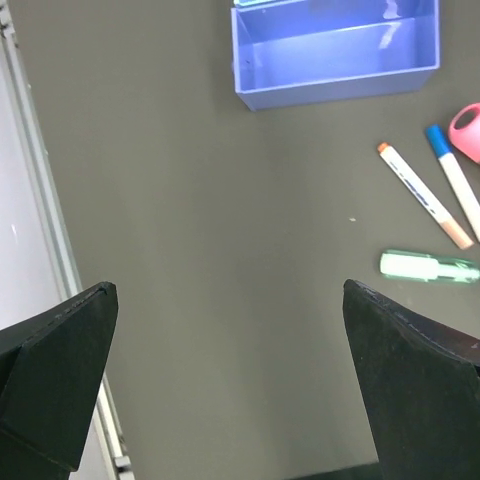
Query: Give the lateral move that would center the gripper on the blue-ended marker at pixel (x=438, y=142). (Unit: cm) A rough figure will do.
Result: 20 centimeters to the right
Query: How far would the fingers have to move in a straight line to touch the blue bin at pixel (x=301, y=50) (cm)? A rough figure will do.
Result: 34 centimeters
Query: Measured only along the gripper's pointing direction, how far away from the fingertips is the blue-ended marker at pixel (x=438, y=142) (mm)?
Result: 222 millimeters
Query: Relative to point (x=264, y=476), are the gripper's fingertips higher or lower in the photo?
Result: higher
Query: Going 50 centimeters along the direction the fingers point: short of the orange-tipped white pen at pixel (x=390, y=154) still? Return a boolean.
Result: false
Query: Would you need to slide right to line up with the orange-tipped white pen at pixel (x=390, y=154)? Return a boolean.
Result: true
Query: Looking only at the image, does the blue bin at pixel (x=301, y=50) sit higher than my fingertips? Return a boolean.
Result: true
